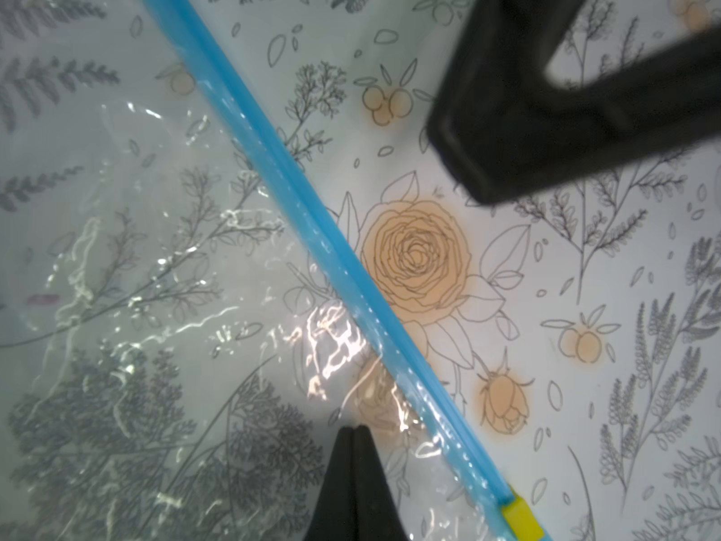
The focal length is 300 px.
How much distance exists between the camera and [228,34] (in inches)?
3.84

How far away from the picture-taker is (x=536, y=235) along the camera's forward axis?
113 millimetres

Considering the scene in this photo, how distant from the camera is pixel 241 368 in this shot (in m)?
0.093

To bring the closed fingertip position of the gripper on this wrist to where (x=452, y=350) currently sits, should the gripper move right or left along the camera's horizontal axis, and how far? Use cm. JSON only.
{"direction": "right", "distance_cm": 3.5}

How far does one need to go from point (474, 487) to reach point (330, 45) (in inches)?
5.84

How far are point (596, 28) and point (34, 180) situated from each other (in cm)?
20.2

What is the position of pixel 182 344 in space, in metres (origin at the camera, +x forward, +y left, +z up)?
(0.090, 0.054, -0.021)

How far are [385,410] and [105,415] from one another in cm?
8.4

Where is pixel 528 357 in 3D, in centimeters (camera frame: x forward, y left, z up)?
(11.0, -5.9, -2.9)

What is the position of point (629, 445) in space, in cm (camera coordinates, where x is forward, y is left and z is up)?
(11.5, -9.8, -6.0)

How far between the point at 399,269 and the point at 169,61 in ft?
0.318

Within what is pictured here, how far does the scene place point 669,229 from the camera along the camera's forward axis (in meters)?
0.123

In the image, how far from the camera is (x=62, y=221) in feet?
0.283

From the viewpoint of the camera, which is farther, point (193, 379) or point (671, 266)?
point (671, 266)

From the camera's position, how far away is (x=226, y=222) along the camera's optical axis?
94 millimetres

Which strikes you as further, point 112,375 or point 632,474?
point 632,474

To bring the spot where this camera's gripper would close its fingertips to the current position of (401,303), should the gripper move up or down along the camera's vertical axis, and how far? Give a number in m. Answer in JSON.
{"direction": "up", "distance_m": 0.040}

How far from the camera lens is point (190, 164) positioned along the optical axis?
0.094m

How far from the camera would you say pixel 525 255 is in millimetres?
112

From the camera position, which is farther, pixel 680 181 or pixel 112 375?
pixel 680 181

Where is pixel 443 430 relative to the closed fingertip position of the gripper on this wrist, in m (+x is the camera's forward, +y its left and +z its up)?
(0.008, -0.031, 0.000)

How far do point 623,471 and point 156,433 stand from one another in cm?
16.0

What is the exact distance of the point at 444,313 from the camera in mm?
105

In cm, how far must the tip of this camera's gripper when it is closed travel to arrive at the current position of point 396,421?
1.6

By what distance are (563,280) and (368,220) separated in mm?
75
